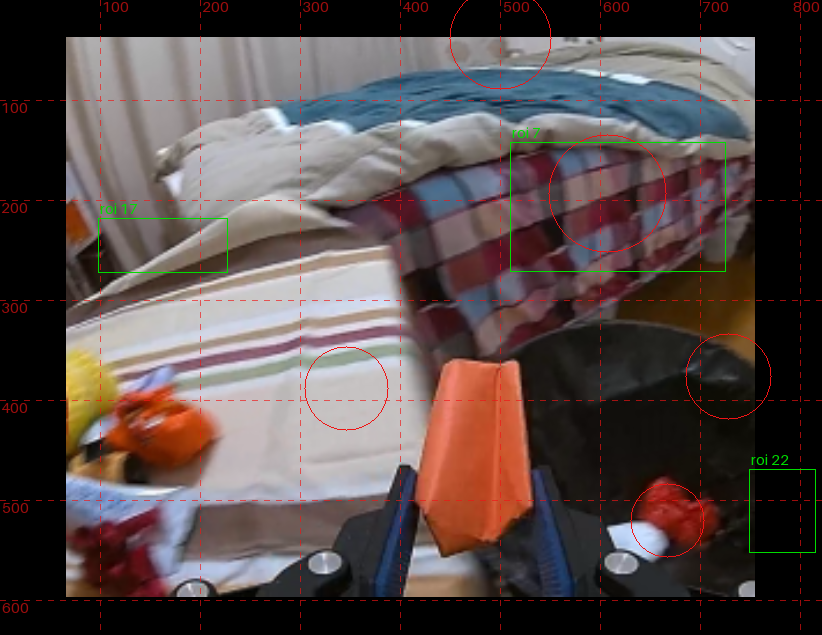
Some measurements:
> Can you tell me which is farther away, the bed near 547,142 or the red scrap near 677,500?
the bed
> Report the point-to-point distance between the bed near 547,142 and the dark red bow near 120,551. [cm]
71.0 cm
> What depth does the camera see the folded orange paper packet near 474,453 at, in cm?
11.4 cm
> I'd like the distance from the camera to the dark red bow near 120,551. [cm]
14.7 cm
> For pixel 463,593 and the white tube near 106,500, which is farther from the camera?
the white tube near 106,500
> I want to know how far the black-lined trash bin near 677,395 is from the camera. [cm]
32.9 cm
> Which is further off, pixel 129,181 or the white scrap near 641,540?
pixel 129,181
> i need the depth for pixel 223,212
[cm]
52.1 cm
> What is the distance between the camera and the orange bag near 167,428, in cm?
19.5 cm
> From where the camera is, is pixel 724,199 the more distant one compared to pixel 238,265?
yes
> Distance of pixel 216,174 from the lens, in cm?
62.1 cm
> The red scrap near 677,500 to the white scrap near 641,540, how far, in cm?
5.5 cm
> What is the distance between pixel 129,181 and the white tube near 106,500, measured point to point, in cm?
195.2 cm
